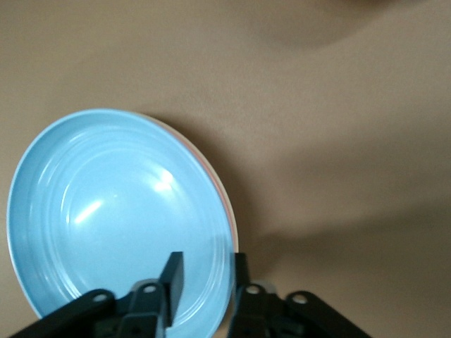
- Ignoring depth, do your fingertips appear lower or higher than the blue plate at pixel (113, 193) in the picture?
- In the picture, the fingertips appear lower than the blue plate at pixel (113, 193).
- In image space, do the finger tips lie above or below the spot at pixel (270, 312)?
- In the picture, the finger tips are above the spot at pixel (270, 312).
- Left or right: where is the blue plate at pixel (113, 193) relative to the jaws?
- Easy: left.
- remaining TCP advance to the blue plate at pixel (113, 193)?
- 7.1 cm along the approach axis.
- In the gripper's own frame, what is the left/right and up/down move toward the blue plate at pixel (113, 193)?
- Move the gripper 8.4 cm left and 3.2 cm up.
